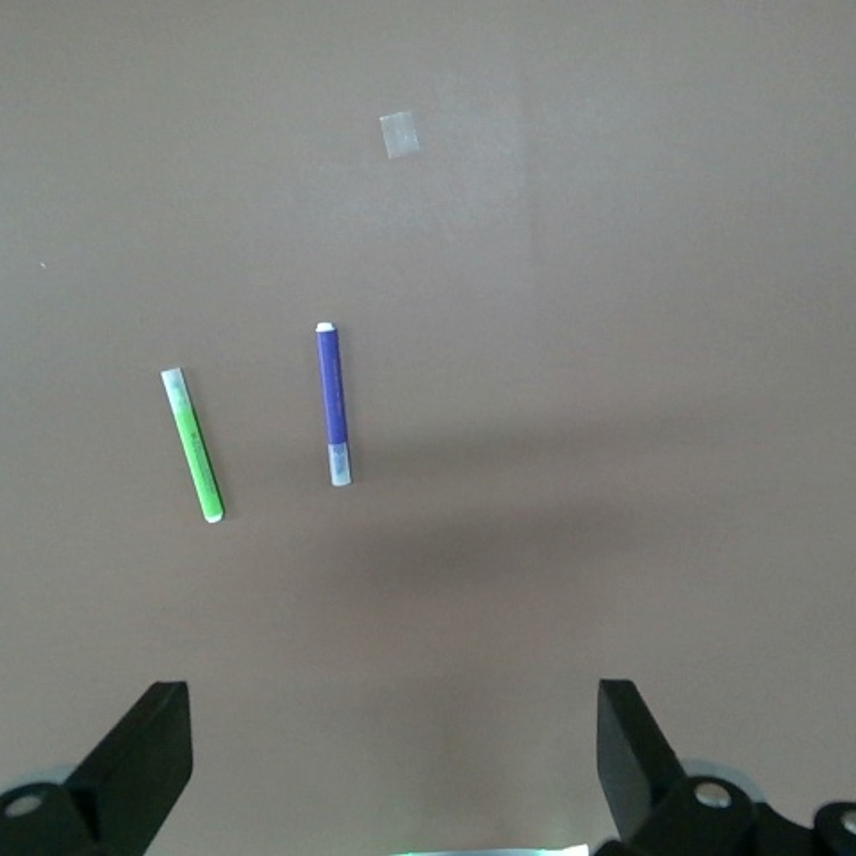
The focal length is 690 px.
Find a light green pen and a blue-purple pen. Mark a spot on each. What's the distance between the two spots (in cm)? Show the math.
Light green pen: at (173, 378), depth: about 56.0 cm
Blue-purple pen: at (329, 337), depth: about 54.5 cm
Offset across the image: about 13.3 cm
Depth offset = 56.0 - 54.5 = 1.5 cm
Straight-line distance = sqrt(offset across the image^2 + depth offset^2) = sqrt(13.3^2 + 1.5^2) = 13.4 cm
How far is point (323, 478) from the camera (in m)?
0.58
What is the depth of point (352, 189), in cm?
52.4
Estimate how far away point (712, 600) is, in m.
0.58
